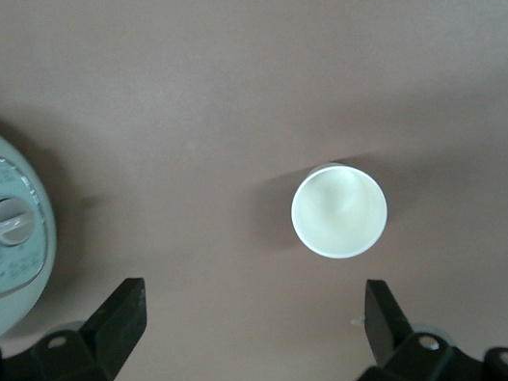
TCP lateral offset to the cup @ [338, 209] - Right: 7.1 centimetres
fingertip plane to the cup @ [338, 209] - 21.7 centimetres
